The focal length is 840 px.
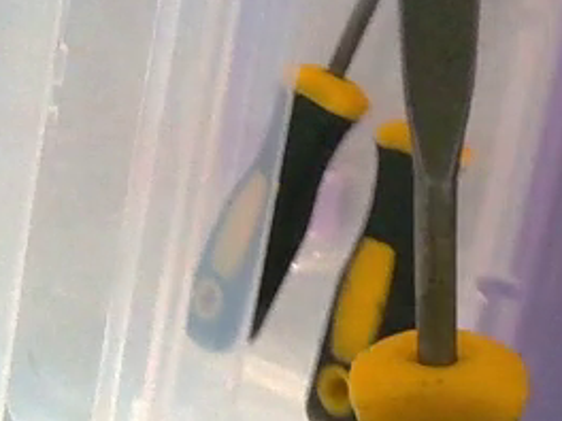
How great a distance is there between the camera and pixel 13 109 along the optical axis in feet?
0.527

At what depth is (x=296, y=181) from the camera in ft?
0.531

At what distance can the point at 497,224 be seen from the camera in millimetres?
226

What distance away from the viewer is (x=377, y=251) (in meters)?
0.149

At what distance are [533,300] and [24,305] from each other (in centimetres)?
12.7

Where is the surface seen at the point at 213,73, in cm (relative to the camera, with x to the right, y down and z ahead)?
(-1.2, -2.7, 16.5)

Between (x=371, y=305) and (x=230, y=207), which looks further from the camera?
(x=230, y=207)

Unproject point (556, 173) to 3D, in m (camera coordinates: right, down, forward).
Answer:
(0.073, -0.010, 0.215)

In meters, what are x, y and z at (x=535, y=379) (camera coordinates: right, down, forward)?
(0.069, 0.046, 0.221)

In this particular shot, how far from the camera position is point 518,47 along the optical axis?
0.220 meters

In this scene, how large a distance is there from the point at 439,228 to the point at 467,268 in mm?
163

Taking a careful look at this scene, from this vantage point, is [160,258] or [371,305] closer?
[371,305]

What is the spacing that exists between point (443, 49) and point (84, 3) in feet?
0.359

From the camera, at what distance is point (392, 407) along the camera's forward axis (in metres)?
0.075

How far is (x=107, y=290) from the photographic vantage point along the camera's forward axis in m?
0.172

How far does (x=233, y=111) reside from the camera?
16.7 centimetres

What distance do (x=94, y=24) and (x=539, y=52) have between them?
117mm

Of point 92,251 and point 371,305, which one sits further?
point 92,251

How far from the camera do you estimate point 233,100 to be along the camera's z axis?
16.7cm

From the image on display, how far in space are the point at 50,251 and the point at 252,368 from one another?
12.5 centimetres

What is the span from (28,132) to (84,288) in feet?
0.104
